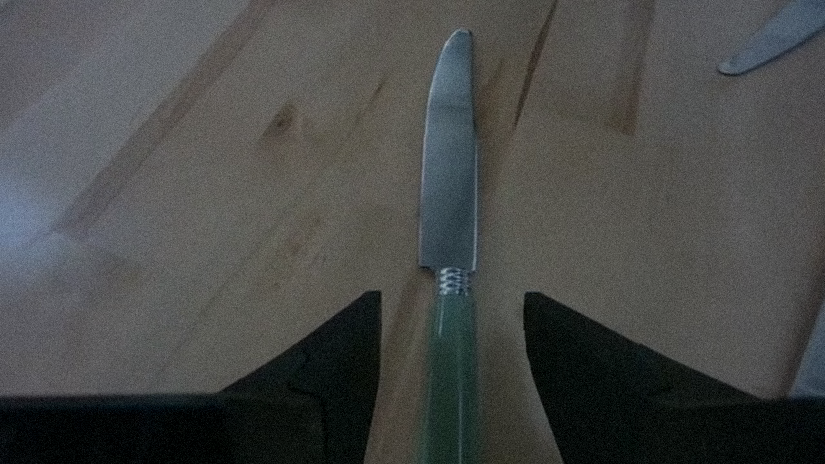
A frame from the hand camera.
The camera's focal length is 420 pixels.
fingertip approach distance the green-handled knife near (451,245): 28 mm
